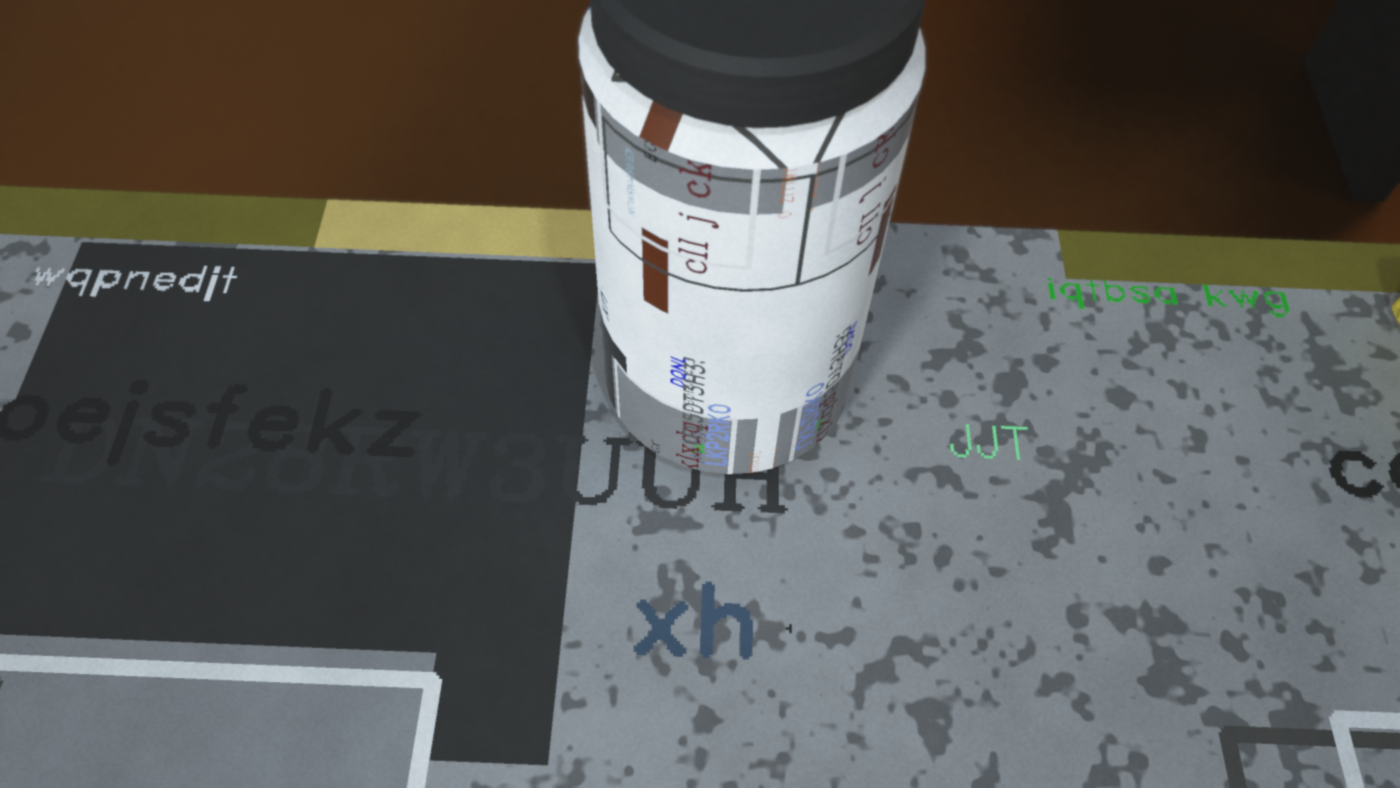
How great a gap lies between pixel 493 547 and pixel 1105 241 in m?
0.19

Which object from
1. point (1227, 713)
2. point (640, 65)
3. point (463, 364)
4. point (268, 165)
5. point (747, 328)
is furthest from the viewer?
point (268, 165)

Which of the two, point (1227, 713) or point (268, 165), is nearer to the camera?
point (1227, 713)

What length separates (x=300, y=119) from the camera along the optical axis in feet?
4.34

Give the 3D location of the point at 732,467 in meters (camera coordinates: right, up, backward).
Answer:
(0.008, -0.018, -0.286)

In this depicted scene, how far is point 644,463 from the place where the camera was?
29.7 centimetres

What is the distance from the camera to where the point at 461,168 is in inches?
50.69

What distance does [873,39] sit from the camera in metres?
0.19

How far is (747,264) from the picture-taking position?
0.22 m

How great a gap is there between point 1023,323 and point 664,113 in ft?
0.51

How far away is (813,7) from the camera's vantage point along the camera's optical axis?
7.62 inches

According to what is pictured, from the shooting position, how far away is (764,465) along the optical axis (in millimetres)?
288

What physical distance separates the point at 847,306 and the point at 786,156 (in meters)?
0.06

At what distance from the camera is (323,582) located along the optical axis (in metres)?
0.28

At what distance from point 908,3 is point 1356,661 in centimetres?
18.9

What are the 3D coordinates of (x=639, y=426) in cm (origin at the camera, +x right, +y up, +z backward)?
(-1.5, -0.8, -28.8)

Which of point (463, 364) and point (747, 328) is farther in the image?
point (463, 364)

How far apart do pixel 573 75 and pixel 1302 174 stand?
828 millimetres

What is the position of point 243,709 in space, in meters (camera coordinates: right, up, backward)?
(-0.101, -0.070, -0.260)

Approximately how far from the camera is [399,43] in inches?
54.94

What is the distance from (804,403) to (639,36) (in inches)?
4.13

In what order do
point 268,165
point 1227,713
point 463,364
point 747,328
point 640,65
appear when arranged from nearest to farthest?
point 640,65
point 747,328
point 1227,713
point 463,364
point 268,165
